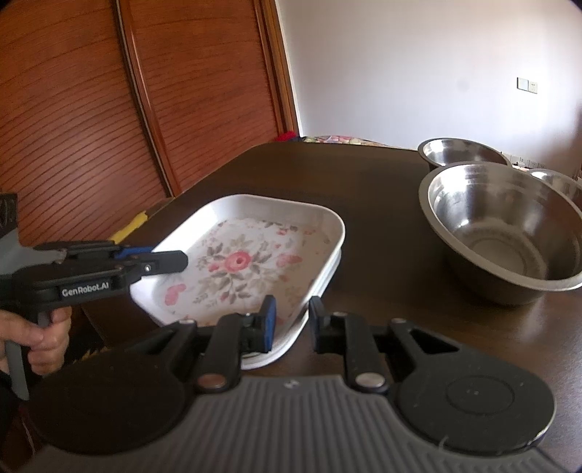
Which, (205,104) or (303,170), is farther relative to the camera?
(205,104)

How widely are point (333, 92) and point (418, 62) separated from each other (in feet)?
2.38

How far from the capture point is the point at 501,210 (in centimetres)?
24.1

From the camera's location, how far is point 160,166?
0.79m

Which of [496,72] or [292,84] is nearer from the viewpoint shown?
[496,72]

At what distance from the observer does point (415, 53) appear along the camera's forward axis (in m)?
1.36

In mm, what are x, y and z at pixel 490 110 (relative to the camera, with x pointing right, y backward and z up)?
(1323, -1287, 862)

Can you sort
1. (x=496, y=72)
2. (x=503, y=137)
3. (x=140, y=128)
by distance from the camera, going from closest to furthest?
(x=140, y=128) < (x=496, y=72) < (x=503, y=137)

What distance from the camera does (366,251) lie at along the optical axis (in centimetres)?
25.2

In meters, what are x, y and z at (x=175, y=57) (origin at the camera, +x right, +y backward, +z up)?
(-0.403, -0.690, 0.612)

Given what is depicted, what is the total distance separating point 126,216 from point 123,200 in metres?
0.05

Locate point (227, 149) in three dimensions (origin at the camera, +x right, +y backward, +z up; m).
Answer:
(-0.268, -1.013, 0.355)

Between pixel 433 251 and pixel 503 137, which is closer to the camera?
pixel 433 251

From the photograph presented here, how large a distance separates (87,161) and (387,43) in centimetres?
187.4

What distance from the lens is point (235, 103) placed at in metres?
0.98

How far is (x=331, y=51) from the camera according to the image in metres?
1.66

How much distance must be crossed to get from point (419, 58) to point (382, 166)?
64.24 inches

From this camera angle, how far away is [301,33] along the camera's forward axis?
1656mm

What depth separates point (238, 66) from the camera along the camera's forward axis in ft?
3.02

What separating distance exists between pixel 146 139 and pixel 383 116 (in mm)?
1674

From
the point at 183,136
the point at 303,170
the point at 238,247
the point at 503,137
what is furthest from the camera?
the point at 503,137

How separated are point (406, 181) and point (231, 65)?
3.017ft

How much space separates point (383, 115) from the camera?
1785 millimetres
